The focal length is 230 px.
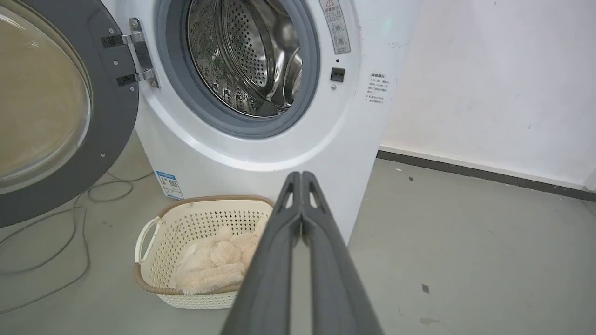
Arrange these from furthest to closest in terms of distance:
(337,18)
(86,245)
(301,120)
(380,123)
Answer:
(86,245) > (301,120) > (380,123) > (337,18)

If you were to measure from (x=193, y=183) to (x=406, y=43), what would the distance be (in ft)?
2.044

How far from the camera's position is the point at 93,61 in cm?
39.6

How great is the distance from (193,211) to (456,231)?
0.813 meters

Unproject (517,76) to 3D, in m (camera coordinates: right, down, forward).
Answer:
(0.717, -0.296, 0.708)

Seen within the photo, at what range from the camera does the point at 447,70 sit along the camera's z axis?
75.6 centimetres

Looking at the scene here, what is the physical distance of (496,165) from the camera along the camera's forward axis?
2.922 ft

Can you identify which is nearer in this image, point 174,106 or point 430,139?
point 174,106

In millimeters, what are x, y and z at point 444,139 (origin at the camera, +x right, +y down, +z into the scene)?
(580, -107, 891)

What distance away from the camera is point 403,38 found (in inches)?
12.51

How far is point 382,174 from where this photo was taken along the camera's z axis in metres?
0.949

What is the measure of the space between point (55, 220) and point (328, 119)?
93.2cm

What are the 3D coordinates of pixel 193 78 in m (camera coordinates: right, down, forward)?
(-0.250, -0.210, 0.538)

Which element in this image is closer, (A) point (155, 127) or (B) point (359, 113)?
(B) point (359, 113)

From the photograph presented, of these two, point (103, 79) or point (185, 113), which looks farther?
point (185, 113)

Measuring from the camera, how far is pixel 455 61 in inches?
28.94

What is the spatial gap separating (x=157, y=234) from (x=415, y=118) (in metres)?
0.927

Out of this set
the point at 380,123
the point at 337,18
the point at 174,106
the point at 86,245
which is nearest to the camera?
the point at 337,18

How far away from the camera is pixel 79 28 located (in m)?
0.362

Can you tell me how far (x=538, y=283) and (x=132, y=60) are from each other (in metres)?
1.158

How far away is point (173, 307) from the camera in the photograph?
52.6 centimetres

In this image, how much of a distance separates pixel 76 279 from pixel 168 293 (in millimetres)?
363

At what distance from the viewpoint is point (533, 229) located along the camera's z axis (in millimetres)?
744
